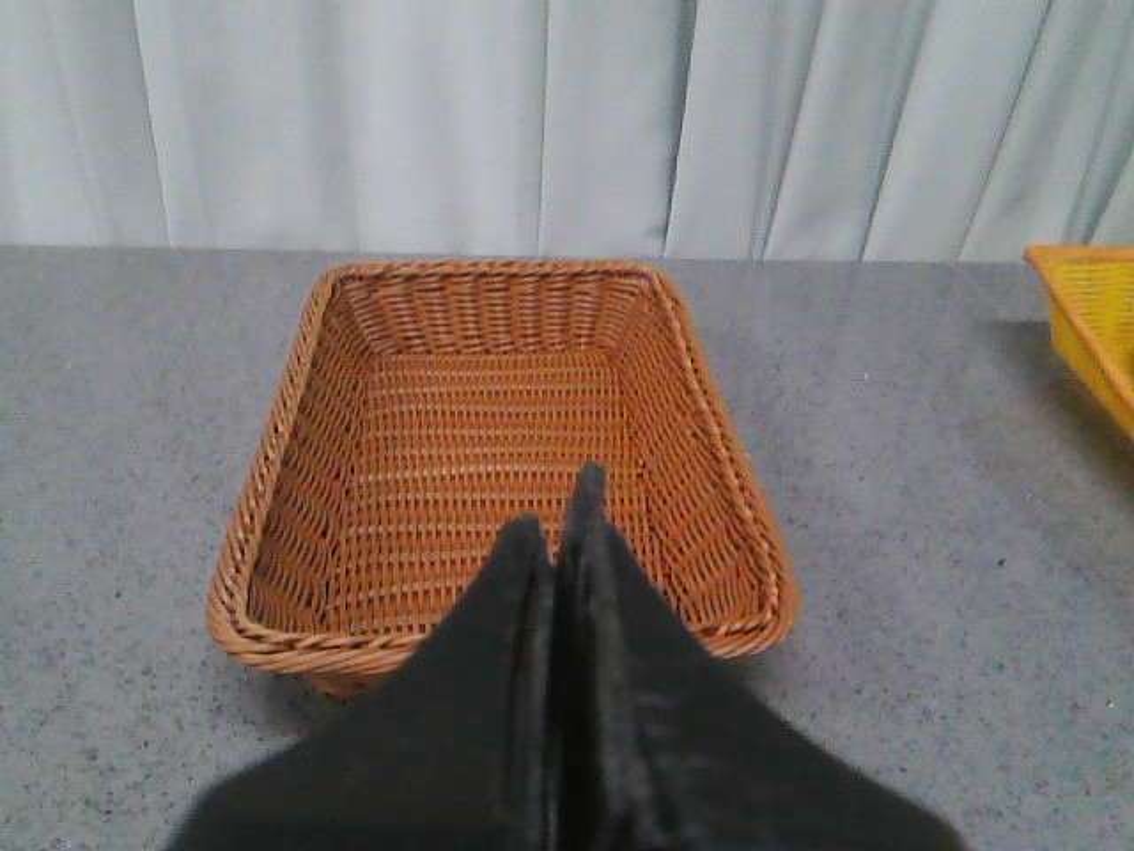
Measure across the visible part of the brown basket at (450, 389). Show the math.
Actual span ≈ 24.7 cm
Edges: (244, 492), (735, 439)
Apparent span = √((735 − 244)² + (492 − 439)²) = 494 px
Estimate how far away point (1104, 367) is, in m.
0.561
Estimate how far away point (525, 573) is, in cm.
9.5
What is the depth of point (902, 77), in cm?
74.0
